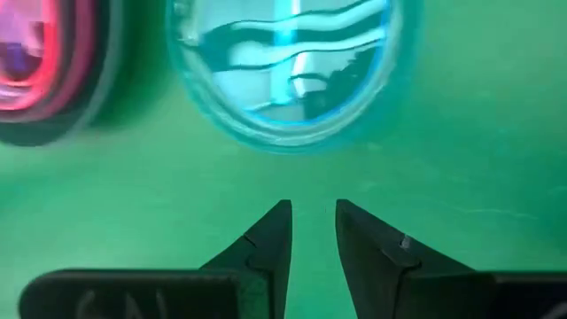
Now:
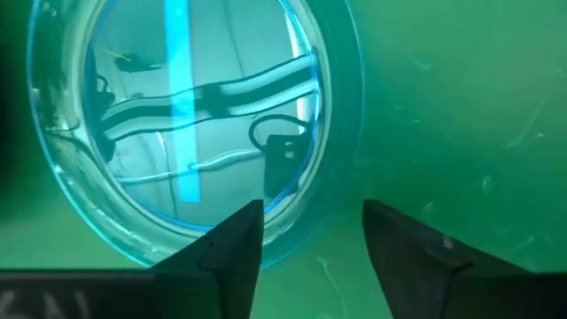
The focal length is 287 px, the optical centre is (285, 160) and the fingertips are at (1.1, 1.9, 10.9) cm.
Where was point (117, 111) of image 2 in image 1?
[232, 29]
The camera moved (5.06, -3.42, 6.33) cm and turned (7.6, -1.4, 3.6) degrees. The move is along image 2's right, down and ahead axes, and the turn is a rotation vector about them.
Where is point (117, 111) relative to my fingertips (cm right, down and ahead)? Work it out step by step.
Same point in image 1: (232, 29)
Lens distortion: small
With the camera's turn undone = (232, 29) rotated by (-7.6, 1.4, -3.6) degrees = (235, 76)
Parallax in x = 235 - 117 = 118 px
Pixels from centre = 235 - 285 = -50 px
Depth = (focal length * move right - pixels from centre * move ahead) / parallax = (287 * 5.06 - (-50) * 6.33) / 118 = (1452.22 - (-316.5)) / 118 = 1768.72 / 118 = 15.0 cm
Right of the camera = (x - centre x) * depth / focal length = (117 - 285) * 15.0 / 287 = -8.8 cm
Down from the camera = (y - centre y) * depth / focal length = (111 - 160) * 15.0 / 287 = -2.6 cm
Offset = (right, down, depth) - fingertips = (-8.8, -2.6, 15.0) - (1.1, 1.9, 10.9) = (-9.9, -4.5, 4.1) cm
If I closed now, would that point be between the fingertips? no
